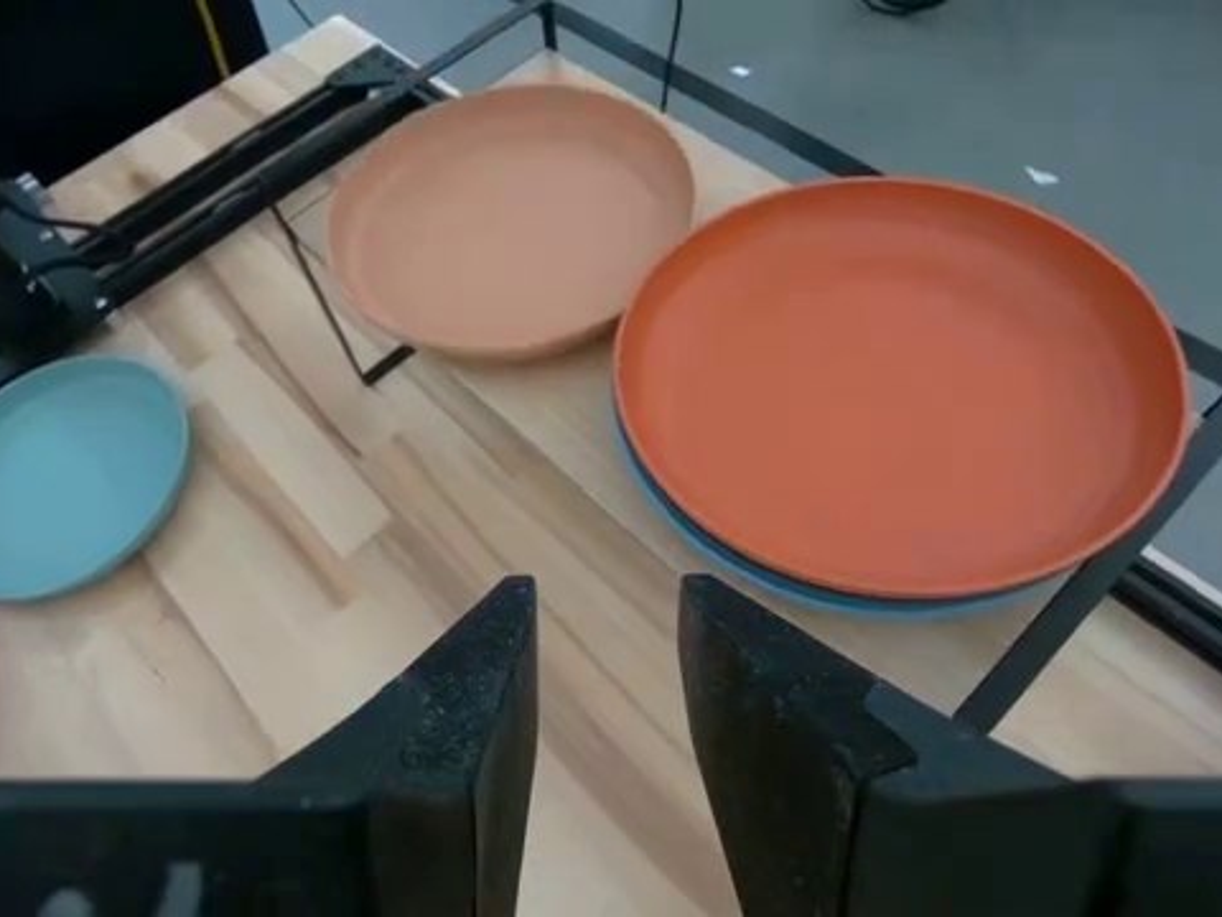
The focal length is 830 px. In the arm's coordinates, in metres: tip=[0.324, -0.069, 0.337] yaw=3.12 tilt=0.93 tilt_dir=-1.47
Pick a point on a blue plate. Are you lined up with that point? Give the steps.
Blue plate: at (826, 597)
Where the gripper would land if it went straight down: (672, 882)
Gap right in the picture ≈ 0.061 m
Gap up in the picture ≈ 0.069 m
Picture right, in the arm's axes = (cos(yaw), sin(yaw)) = (cos(3.12), sin(3.12)) = (-1.000, 0.022)
Picture up, in the arm's axes = (-sin(yaw), cos(yaw)) = (-0.022, -1.000)
Move = gap right · picture right + gap up · picture up = 0.061 · (-1.000, 0.022) + 0.069 · (-0.022, -1.000) = (-0.063, -0.068) m
New position = tip + move = (0.324, -0.069) + (-0.063, -0.068) = (0.261, -0.137) m
Length of the move = √((-0.063)² + (-0.068)²) = 0.093 m
Lined up (within 0.02 m)? 0.093 ≥ 0.02, so no
